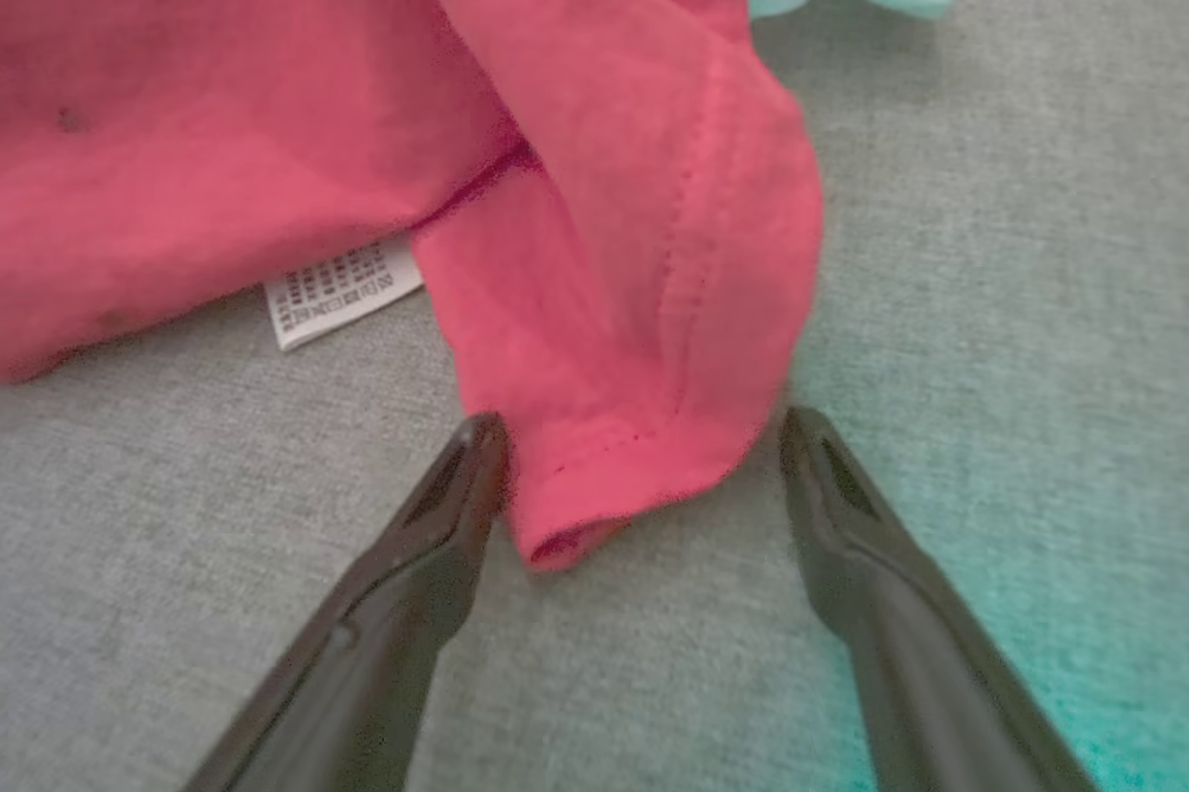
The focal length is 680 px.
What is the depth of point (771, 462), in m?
0.099
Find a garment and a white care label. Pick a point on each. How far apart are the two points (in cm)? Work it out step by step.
Garment: at (270, 42), depth ≈ 11.6 cm
White care label: at (331, 292), depth ≈ 12.3 cm
Difference in the image plane ≈ 4.3 cm
Depth difference = 12.3 - 11.6 = 0.7 cm
Distance = √(difference in the image plane² + depth difference²) = √(4.3² + 0.7²) = 4.4 cm
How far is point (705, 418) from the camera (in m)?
0.091
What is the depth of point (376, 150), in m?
0.115
